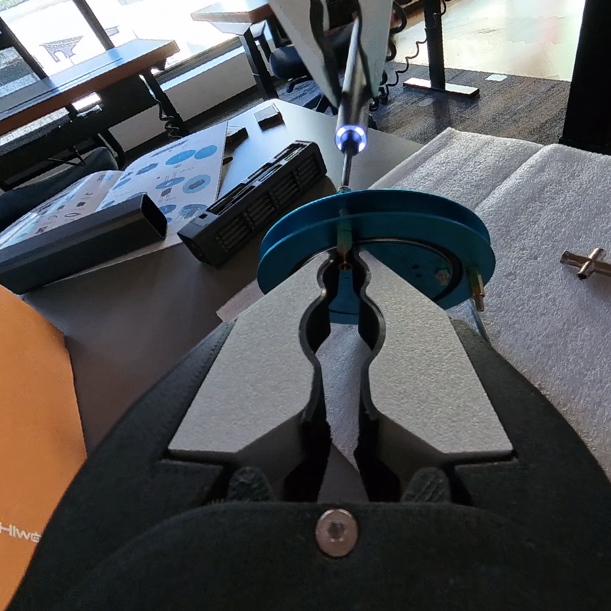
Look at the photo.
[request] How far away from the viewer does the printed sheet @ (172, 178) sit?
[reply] About 0.519 m
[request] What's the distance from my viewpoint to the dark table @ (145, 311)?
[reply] About 0.350 m
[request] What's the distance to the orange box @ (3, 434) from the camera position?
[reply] About 0.208 m
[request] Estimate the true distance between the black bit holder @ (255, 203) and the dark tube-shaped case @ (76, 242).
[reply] About 0.204 m
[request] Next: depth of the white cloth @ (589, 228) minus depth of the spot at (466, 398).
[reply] About 0.146 m
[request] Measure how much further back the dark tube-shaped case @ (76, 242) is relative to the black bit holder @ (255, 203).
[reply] About 0.059 m
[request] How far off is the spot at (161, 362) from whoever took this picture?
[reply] About 0.297 m
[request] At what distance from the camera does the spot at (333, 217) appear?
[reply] About 0.144 m
